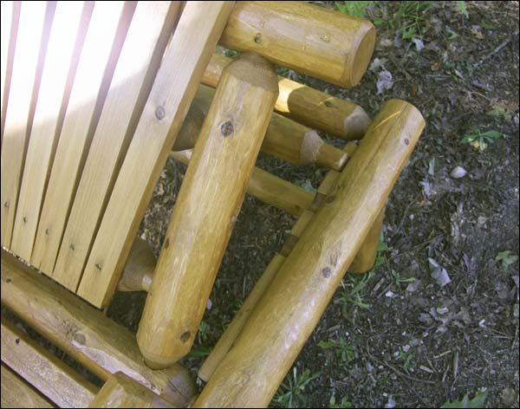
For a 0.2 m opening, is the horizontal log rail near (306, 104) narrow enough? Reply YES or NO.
YES.
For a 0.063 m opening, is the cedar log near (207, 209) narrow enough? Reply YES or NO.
NO.
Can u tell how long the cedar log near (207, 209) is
My estimate is 0.50 m.
